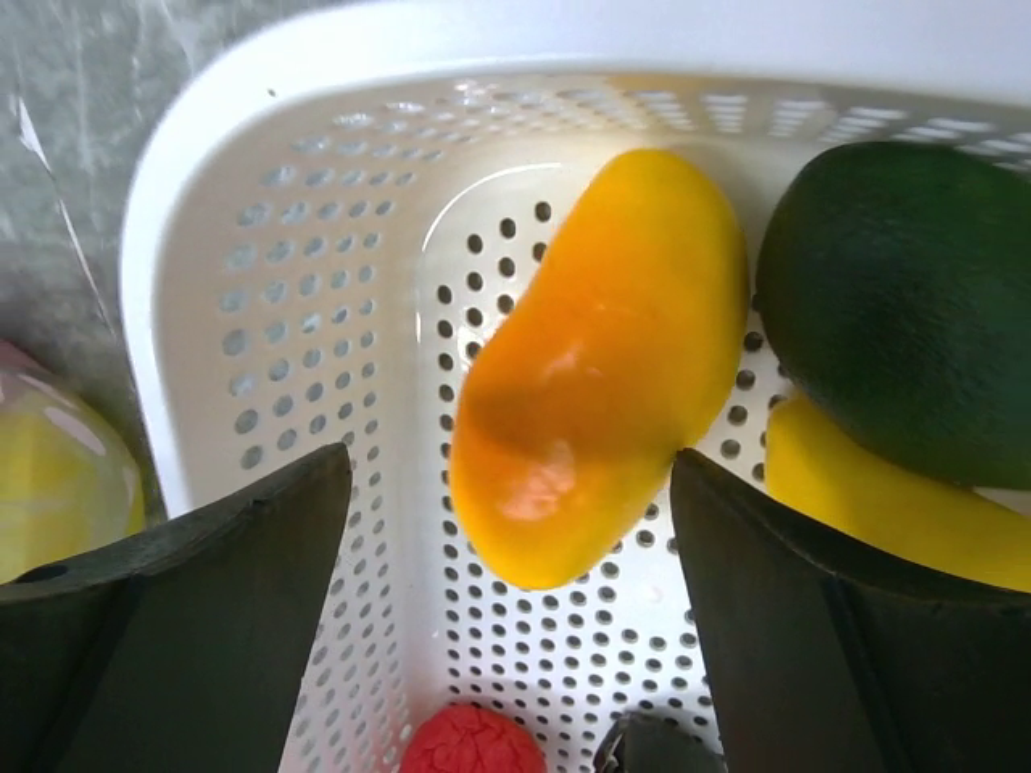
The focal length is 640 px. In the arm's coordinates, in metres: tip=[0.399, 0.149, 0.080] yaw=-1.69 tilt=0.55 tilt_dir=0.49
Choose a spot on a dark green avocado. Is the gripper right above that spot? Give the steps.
Dark green avocado: pixel (893, 281)
Going straight down, the gripper lands at: (505, 461)
Gap right in the image ~ 0.073 m
Gap up in the image ~ 0.048 m
Image right, in the arm's axes = (cos(yaw), sin(yaw)) = (cos(-1.69), sin(-1.69)) = (-0.119, -0.993)
Image up, in the arm's axes = (-sin(yaw), cos(yaw)) = (0.993, -0.119)
Move = gap right * image right + gap up * image up = 0.073 * (-0.119, -0.993) + 0.048 * (0.993, -0.119) = (0.039, -0.078) m
New position = tip + move = (0.399, 0.149) + (0.039, -0.078) = (0.438, 0.071) m
Distance to move = sqrt(0.039**2 + (-0.078)**2) = 0.087 m
Lined up (within 0.02 m)? 0.087 >= 0.02, so no
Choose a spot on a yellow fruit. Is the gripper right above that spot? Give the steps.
Yellow fruit: pixel (606, 371)
Going straight down, the gripper lands at: (505, 461)
Gap right in the image ~ 0.022 m
Gap up in the image ~ 0.022 m
Image right, in the arm's axes = (cos(yaw), sin(yaw)) = (cos(-1.69), sin(-1.69)) = (-0.119, -0.993)
Image up, in the arm's axes = (-sin(yaw), cos(yaw)) = (0.993, -0.119)
Move = gap right * image right + gap up * image up = 0.022 * (-0.119, -0.993) + 0.022 * (0.993, -0.119) = (0.019, -0.024) m
New position = tip + move = (0.399, 0.149) + (0.019, -0.024) = (0.418, 0.125) m
Distance to move = sqrt(0.019**2 + (-0.024)**2) = 0.031 m
Lined up (within 0.02 m)? 0.031 >= 0.02, so no
